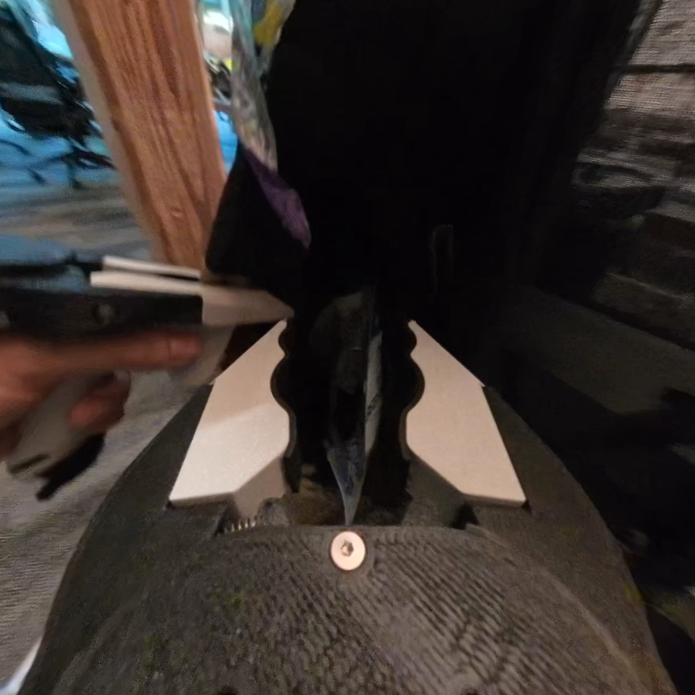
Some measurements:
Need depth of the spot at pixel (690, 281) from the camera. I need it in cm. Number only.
20.8
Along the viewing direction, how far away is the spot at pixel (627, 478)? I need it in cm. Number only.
27.3
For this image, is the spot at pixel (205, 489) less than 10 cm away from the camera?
Yes.
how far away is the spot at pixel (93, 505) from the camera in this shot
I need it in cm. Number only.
73.2
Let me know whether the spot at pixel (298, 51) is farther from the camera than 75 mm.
Yes.
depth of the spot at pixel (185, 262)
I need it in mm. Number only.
696
